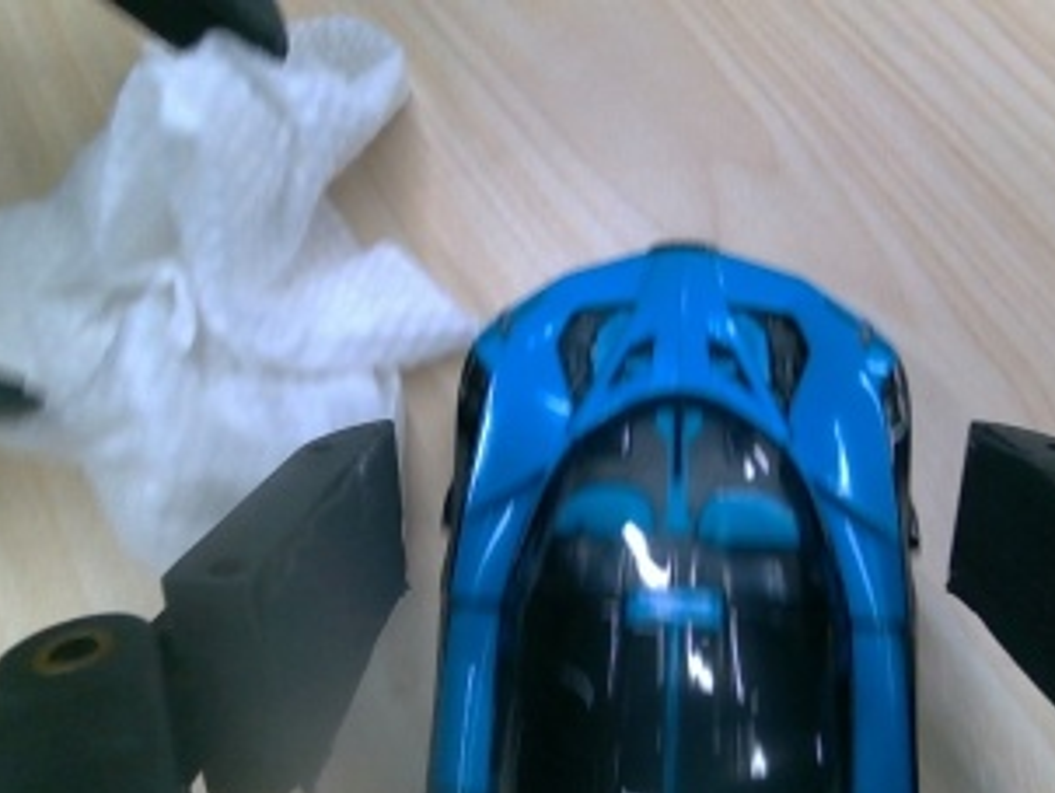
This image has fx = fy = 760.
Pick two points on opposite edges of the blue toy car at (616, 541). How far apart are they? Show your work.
Actual span ≈ 6.3 cm
Opposite edges: (452, 541), (910, 541)
Span in pixels = 910 - 452 = 458 px
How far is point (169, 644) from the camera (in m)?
0.062
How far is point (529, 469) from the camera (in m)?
0.109
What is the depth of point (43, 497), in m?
0.141
